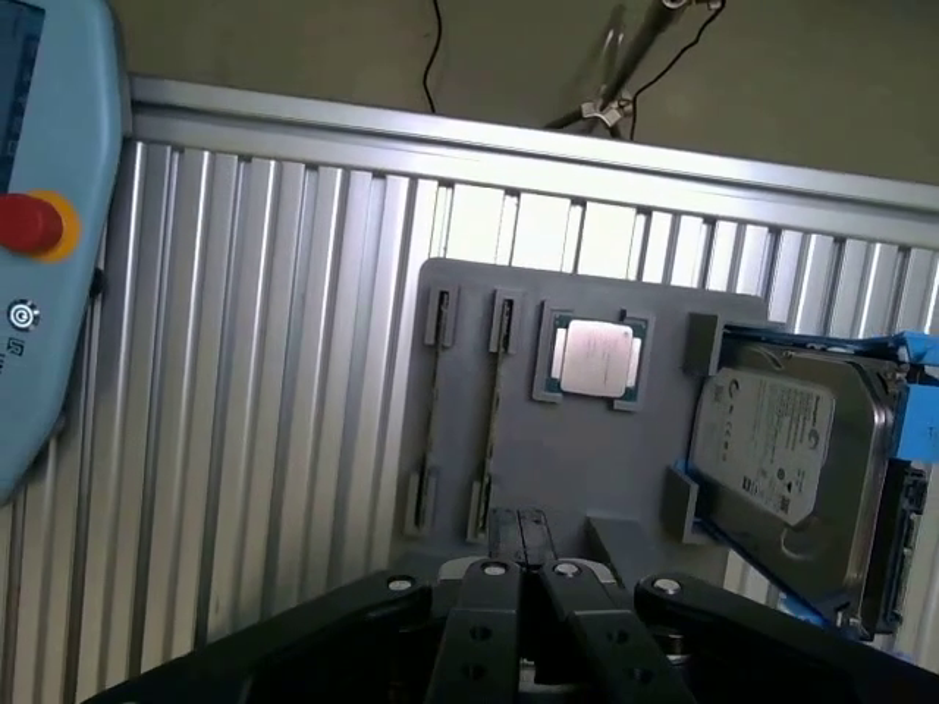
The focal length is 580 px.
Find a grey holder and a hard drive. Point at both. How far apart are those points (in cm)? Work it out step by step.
Grey holder: pixel (587, 470), depth ~ 34.9 cm
Hard drive: pixel (785, 442), depth ~ 24.9 cm
Difference across the image ~ 7.3 cm
Depth difference = 34.9 - 24.9 = 10.0 cm
Straight-line distance = sqrt(difference across the image**2 + depth difference**2) = sqrt(7.3**2 + 10.0**2) = 12.4 cm
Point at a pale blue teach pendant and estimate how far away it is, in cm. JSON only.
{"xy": [44, 220], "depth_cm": 28.5}
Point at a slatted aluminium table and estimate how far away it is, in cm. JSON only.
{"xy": [251, 442], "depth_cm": 35.5}
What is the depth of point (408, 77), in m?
1.157
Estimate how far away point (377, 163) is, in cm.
34.1
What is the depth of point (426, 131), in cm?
33.9
